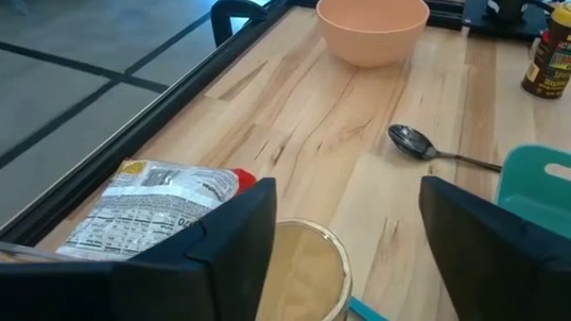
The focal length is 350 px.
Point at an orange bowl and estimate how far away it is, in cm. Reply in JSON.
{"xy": [374, 17], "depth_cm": 52.3}
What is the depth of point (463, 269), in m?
0.082
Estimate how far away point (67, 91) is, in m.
1.958
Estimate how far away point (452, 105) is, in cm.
42.5
